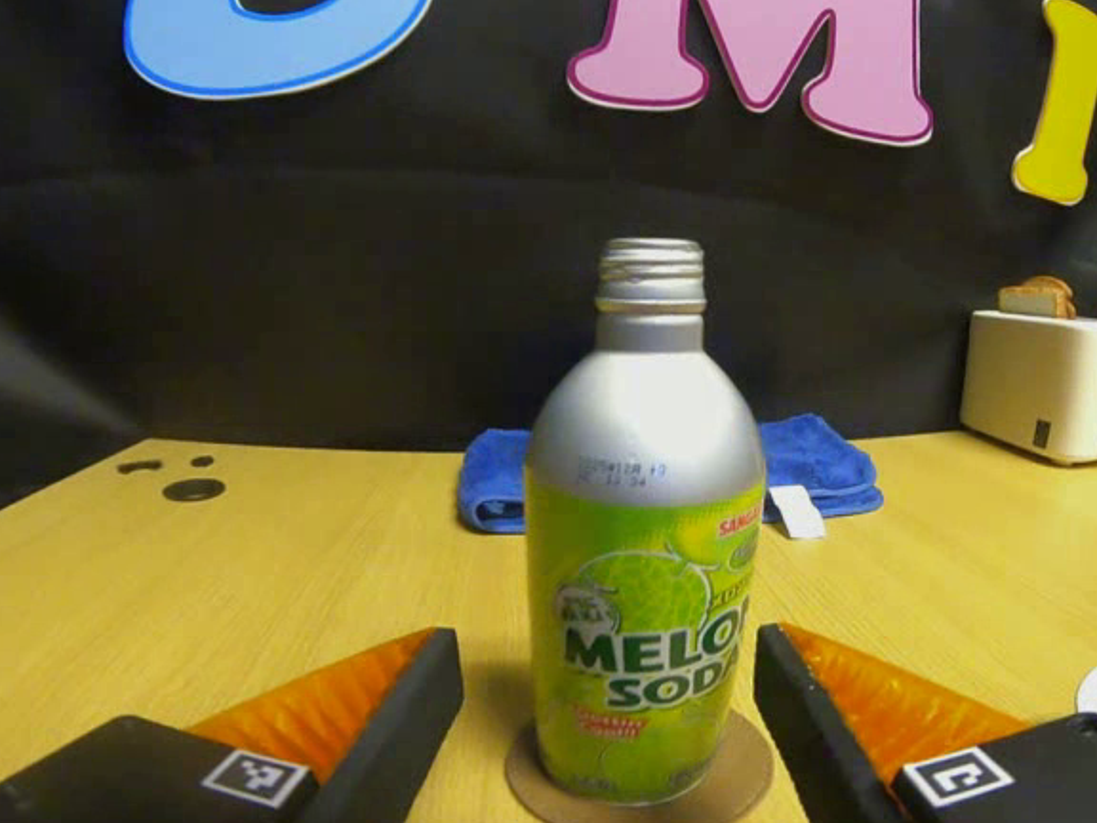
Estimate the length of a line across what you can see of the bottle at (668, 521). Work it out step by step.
True size ≈ 5.7 cm
Opposite edges: (528, 521), (758, 521)
Apparent size = 758 - 528 = 230 px
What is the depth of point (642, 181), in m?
0.469
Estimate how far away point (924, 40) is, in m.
0.467
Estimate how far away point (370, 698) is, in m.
0.107
